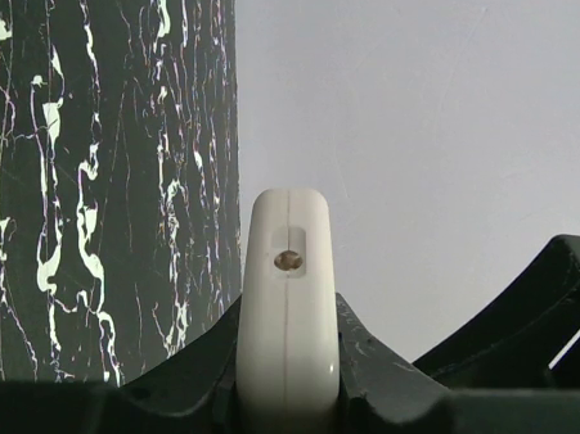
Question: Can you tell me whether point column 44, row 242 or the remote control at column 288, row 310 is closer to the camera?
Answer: the remote control at column 288, row 310

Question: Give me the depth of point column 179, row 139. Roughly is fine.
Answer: 44 centimetres

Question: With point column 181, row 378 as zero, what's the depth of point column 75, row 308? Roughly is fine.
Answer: 19 centimetres

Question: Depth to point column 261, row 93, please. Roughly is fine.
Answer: 72 centimetres

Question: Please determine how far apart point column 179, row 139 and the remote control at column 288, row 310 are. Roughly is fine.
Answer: 38 centimetres

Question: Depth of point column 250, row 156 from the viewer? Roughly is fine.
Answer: 73 centimetres

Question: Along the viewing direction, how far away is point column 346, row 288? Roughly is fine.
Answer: 74 centimetres

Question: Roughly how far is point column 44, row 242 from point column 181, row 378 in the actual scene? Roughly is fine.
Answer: 19 centimetres

